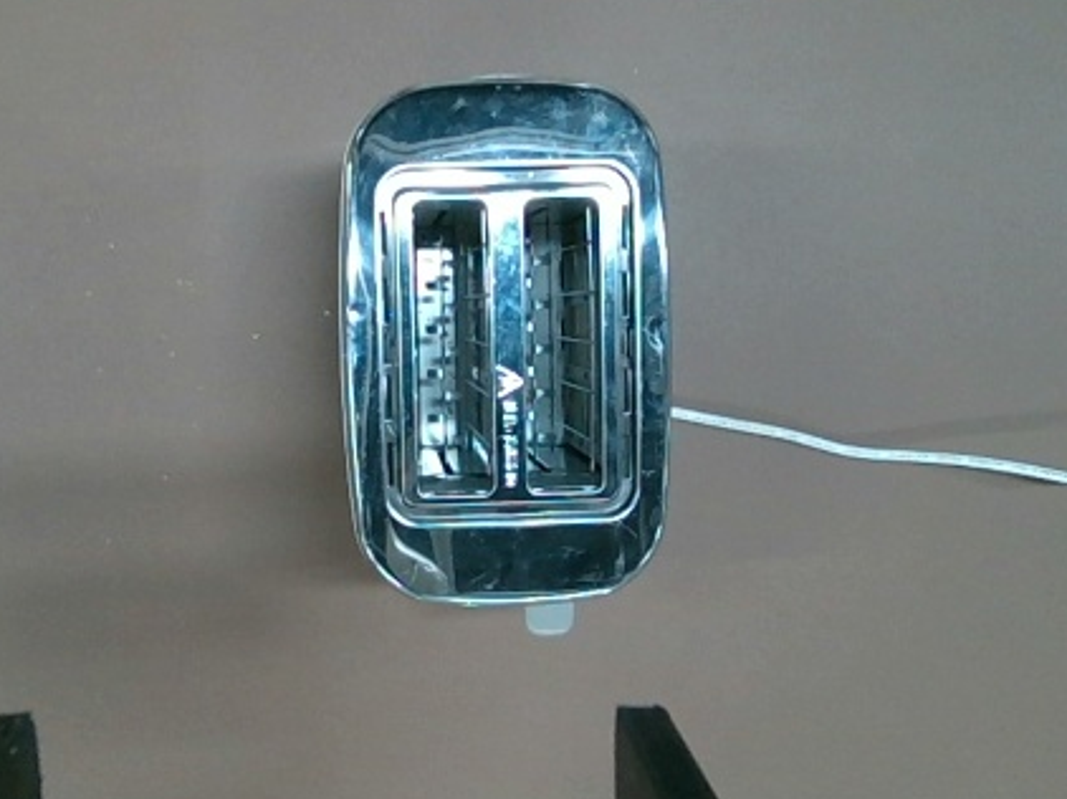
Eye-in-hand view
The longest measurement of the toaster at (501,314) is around 24 centimeters.
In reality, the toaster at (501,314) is 15 centimeters wide.
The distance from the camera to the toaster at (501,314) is 46 centimeters.
